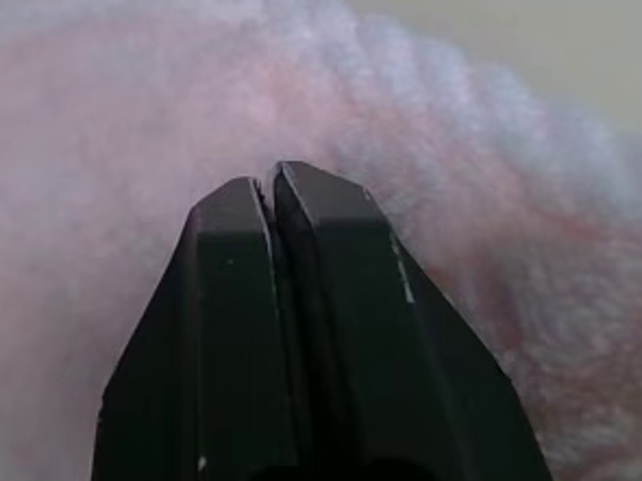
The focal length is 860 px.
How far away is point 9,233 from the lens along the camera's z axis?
95 millimetres

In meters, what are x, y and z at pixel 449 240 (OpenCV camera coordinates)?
(0.014, 0.000, 0.097)

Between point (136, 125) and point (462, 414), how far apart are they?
0.058m

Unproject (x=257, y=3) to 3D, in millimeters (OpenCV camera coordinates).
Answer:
(-9, -33, 117)

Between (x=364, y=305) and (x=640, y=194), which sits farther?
(x=640, y=194)

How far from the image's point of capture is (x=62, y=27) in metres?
0.110

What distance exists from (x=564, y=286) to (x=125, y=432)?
0.155ft

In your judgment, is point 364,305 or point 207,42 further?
point 207,42

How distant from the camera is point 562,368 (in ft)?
0.277

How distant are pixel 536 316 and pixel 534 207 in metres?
0.015

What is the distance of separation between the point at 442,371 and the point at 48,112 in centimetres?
6.1

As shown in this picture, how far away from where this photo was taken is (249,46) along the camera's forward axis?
0.370ft

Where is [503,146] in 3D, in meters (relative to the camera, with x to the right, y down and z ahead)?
(0.021, -0.011, 0.105)

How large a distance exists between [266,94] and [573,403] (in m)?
0.052

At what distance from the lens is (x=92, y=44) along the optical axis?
0.110m

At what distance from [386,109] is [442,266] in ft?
0.079

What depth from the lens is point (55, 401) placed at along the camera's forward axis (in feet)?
0.286

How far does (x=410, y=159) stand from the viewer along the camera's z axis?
0.105 m

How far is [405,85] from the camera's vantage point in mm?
111

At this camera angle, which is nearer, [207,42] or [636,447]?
[636,447]

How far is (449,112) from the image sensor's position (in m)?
0.109
